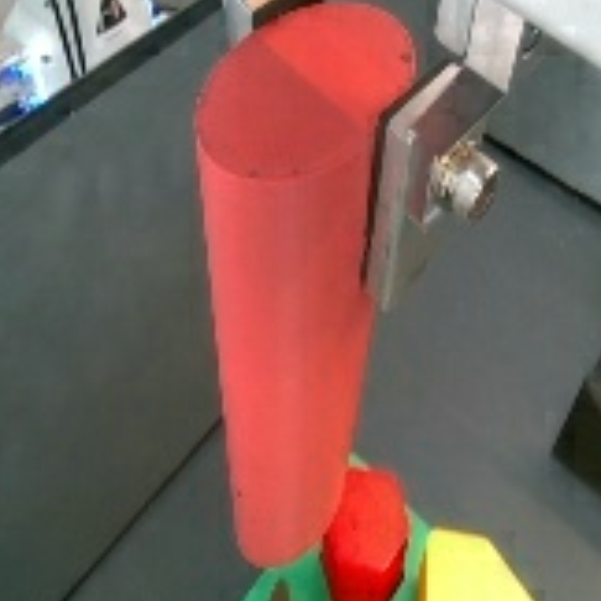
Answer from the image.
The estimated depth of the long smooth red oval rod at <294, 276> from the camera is 135 mm.
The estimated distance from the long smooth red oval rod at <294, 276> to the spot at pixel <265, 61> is 37 mm.
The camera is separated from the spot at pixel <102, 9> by 575 mm.
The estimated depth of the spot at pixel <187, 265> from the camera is 460 mm.
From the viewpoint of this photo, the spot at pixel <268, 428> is 172 mm away.
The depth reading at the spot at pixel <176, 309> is 453 mm.
